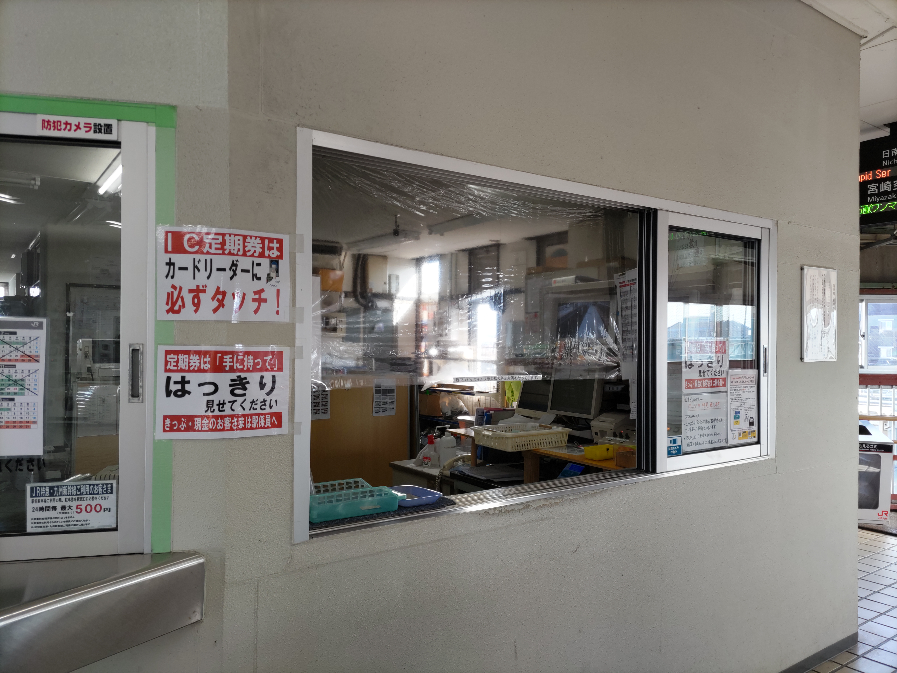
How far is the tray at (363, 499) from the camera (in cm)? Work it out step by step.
Edge pixels: (309, 509), (405, 495)
Physical size ≈ 27.2 cm
Size in pixels = √((405 - 309)² + (509 - 495)²) = 97 px
Focal length ≈ 670 px
Depth = focal length · physical size / size in pixels = 670 · 27.2 / 97 = 187.9 cm
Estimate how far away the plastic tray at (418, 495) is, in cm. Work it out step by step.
Edge pixels: (395, 492), (440, 492)
Physical size ≈ 13.2 cm
Size in pixels = 440 - 395 = 45 px
Depth = focal length · physical size / size in pixels = 670 · 13.2 / 45 = 196.5 cm
